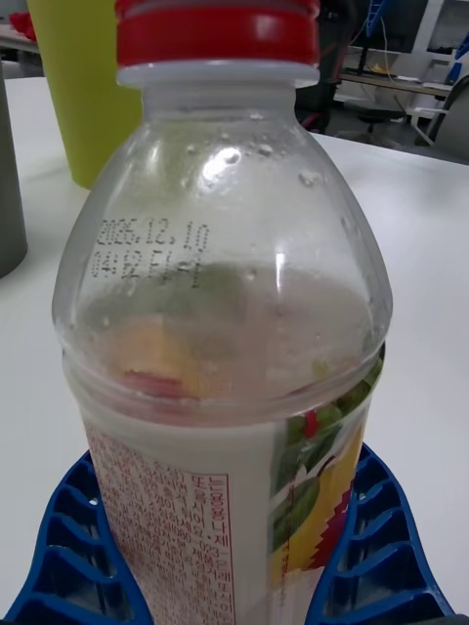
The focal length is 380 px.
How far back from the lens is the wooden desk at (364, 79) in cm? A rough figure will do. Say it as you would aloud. Two hundred seventy-seven centimetres.
